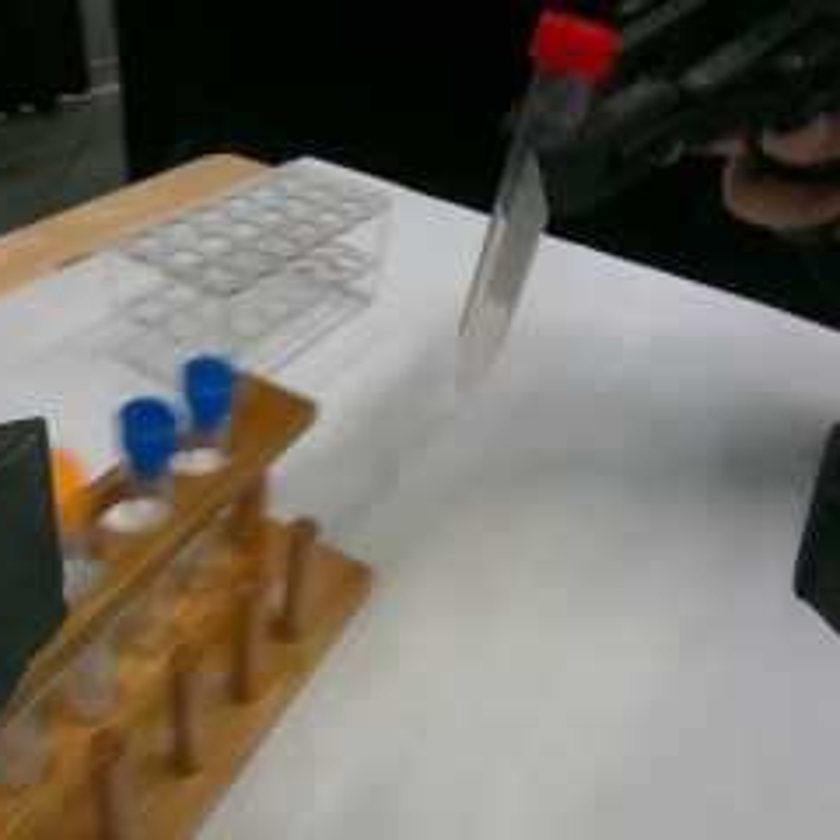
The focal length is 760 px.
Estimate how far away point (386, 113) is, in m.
1.181
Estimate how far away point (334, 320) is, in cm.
48.1
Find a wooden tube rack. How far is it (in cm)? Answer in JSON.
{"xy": [96, 778], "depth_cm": 18.3}
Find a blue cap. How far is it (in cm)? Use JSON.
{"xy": [148, 414], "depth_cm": 20.3}
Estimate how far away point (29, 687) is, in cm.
18.2
